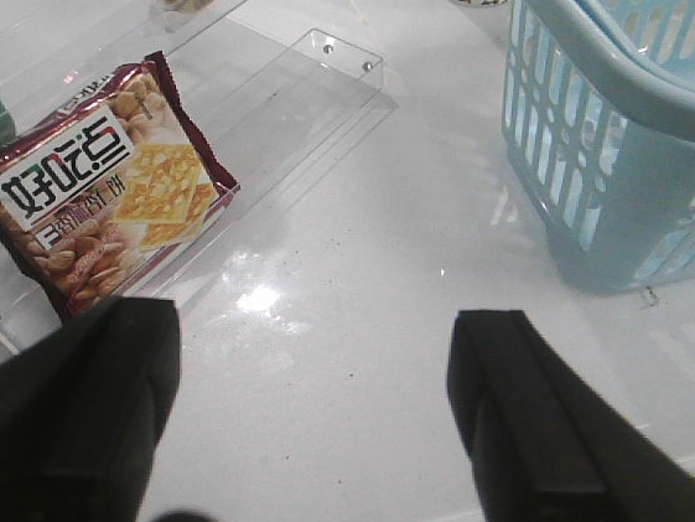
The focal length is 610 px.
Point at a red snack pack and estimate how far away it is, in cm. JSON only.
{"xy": [115, 182], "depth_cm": 37.3}
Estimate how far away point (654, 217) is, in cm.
31.4
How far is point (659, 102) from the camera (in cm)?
24.2
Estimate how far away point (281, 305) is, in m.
0.41
